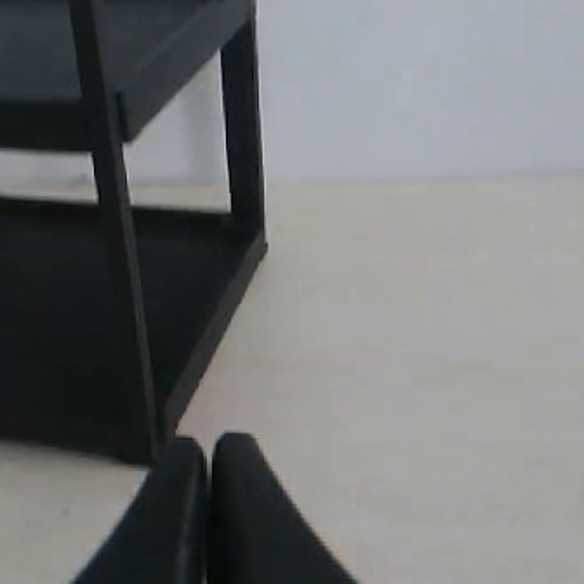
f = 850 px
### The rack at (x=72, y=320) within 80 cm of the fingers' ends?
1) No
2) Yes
2

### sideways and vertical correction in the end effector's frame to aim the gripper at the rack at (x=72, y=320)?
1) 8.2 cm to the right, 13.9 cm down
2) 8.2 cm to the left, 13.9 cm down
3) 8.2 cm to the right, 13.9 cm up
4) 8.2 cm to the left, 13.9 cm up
2

